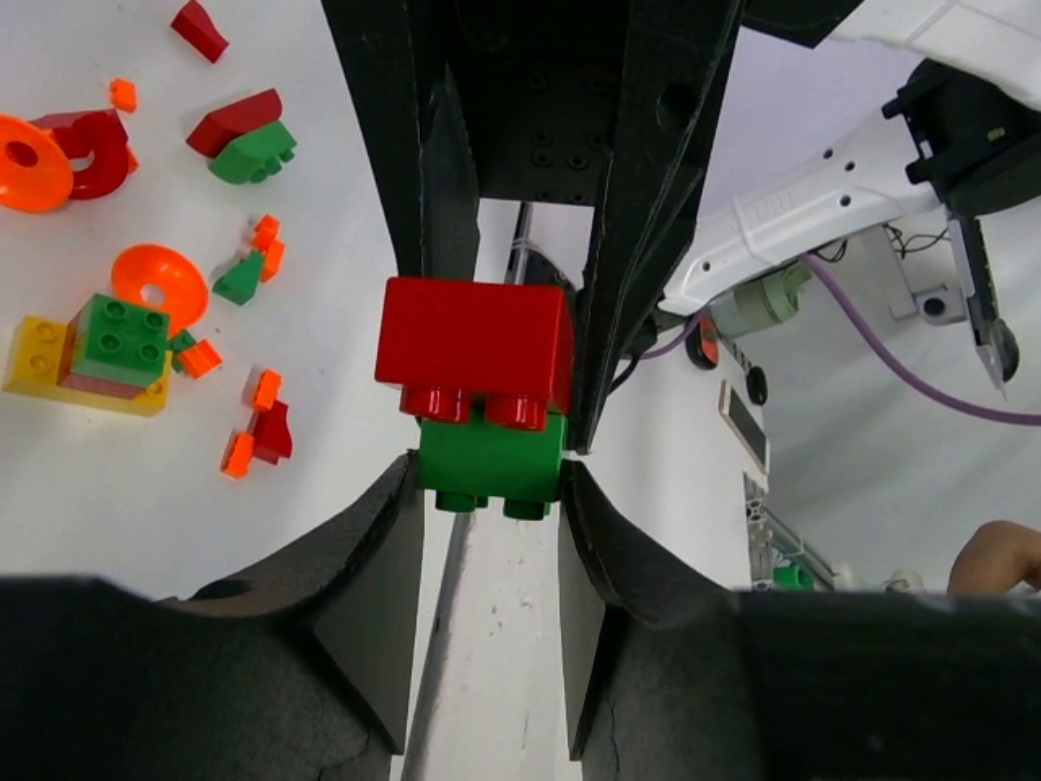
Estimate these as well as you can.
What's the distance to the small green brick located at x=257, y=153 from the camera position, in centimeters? roughly 39.5 cm
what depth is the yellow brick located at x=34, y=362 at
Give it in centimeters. roughly 28.1 cm
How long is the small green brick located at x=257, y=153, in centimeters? roughly 5.5 cm
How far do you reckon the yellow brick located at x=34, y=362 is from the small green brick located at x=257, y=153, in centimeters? roughly 18.5 cm
